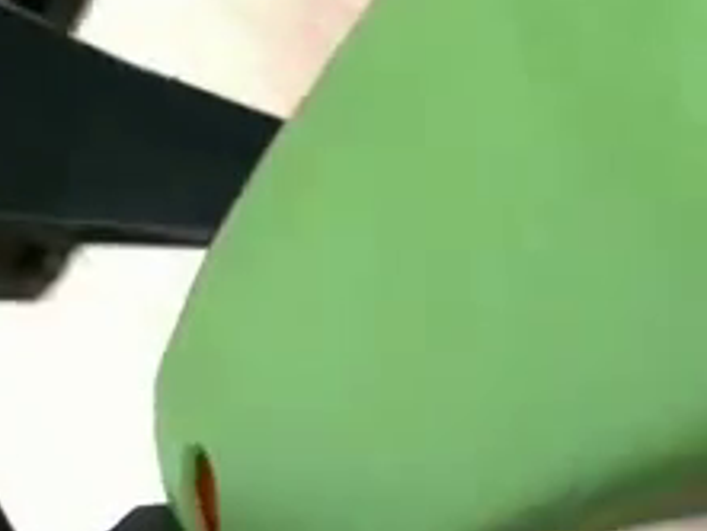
distance from camera to the surface at (x=299, y=46):
20 cm
the surface at (x=334, y=292) ↔ the surface at (x=241, y=318) distance:
1 cm
closest to lens, the surface at (x=254, y=4) or the surface at (x=241, y=318):
The surface at (x=241, y=318)
